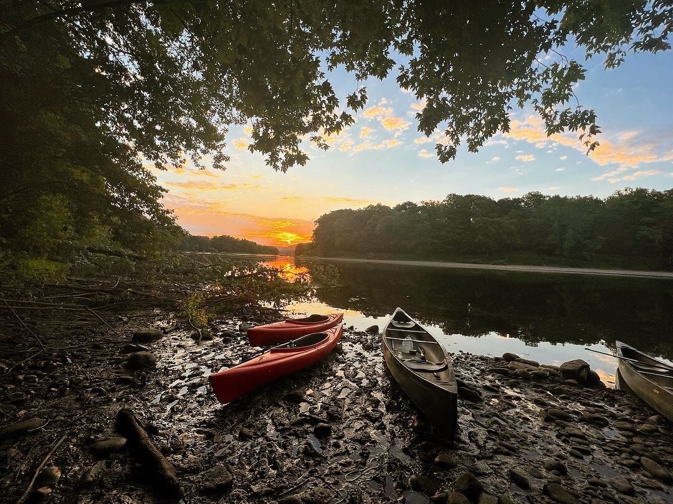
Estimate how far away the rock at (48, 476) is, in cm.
313.3
